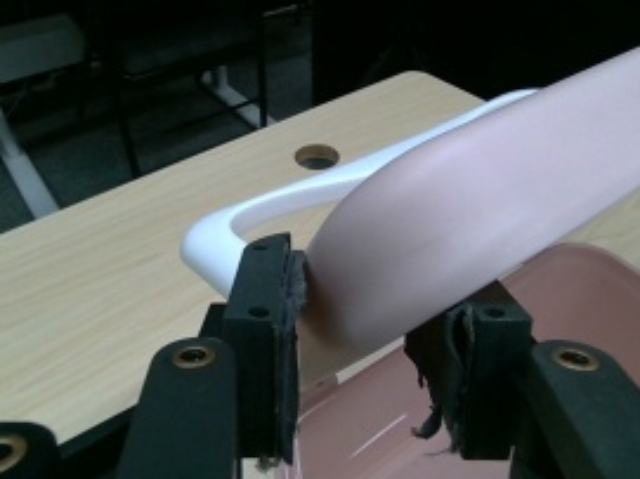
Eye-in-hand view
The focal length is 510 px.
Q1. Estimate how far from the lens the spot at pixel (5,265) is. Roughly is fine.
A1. 44 centimetres

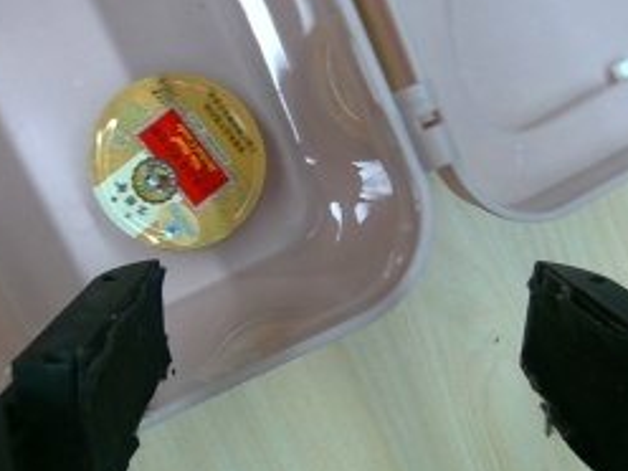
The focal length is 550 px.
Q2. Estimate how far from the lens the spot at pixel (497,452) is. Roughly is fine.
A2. 28 centimetres

